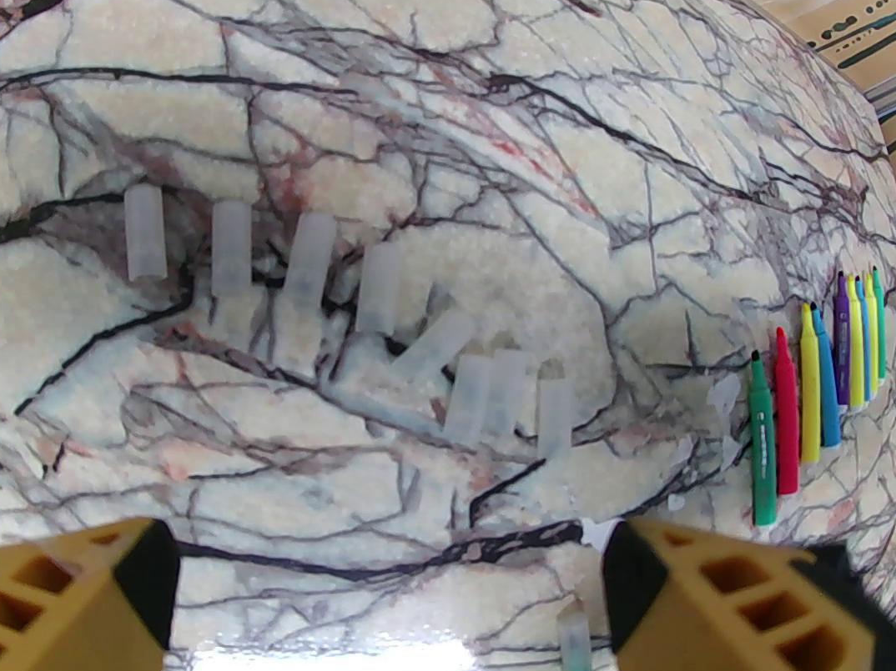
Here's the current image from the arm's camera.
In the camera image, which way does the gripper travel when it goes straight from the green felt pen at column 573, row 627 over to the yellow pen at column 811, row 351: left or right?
Right
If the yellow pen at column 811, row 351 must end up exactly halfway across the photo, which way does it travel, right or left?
Left
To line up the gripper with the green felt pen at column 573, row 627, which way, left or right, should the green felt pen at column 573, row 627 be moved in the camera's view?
Left
